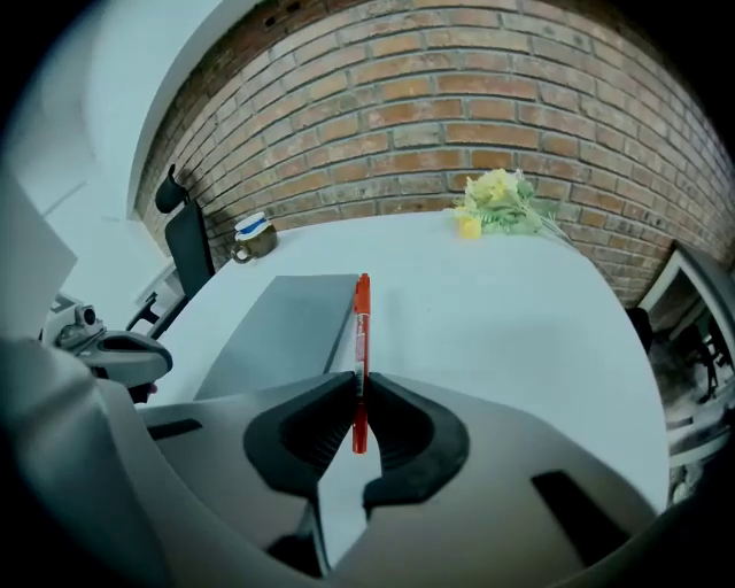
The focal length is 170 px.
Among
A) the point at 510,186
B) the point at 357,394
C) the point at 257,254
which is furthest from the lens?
the point at 257,254

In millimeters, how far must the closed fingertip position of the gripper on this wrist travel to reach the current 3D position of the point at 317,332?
78

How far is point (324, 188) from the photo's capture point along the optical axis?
477mm

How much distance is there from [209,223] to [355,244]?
38.21 inches

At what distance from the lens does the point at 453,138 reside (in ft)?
0.969

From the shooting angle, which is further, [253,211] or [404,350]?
[253,211]

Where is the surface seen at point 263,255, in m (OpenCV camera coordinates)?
(-0.240, -0.083, 0.378)

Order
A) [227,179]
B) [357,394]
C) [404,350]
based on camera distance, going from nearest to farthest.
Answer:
[357,394], [404,350], [227,179]

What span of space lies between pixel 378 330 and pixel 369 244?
0.573 ft

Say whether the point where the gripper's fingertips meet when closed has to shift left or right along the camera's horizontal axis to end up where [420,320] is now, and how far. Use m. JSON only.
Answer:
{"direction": "right", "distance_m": 0.063}

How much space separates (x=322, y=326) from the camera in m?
0.176

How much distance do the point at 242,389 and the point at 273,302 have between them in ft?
0.392

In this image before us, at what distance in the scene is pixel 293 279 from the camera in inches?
9.96

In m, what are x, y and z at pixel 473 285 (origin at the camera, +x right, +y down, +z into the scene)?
(0.125, -0.006, 0.180)

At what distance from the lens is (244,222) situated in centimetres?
34.5

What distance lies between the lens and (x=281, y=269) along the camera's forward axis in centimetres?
31.0

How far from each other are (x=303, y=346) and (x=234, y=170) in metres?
0.732

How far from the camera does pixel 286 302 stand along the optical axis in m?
0.219

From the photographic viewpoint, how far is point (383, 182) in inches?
16.56

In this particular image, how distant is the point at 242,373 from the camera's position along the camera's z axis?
15.4 centimetres

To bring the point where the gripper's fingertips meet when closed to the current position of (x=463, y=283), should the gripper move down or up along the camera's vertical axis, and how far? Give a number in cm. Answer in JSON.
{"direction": "up", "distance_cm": 6.1}

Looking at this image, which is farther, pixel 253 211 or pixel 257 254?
pixel 253 211

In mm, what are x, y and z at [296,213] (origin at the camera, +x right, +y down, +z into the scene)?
(-238, -274, 564)

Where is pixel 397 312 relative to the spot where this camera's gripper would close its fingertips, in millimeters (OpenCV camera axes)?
(43, -29, 73)

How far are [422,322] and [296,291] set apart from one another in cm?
16.6

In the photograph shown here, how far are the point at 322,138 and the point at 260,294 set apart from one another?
43.0 cm

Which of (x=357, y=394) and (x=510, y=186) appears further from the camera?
(x=510, y=186)
